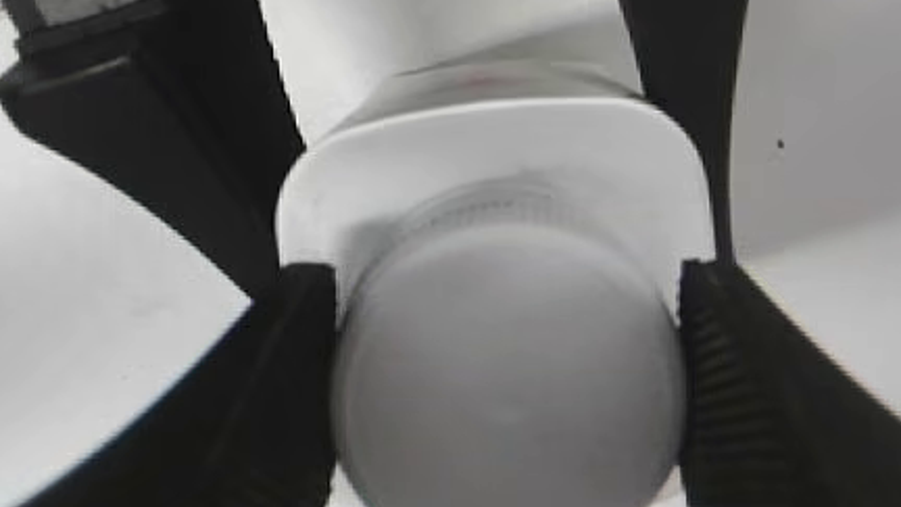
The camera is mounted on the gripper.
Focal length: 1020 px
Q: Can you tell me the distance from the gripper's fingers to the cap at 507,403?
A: roughly 23 mm
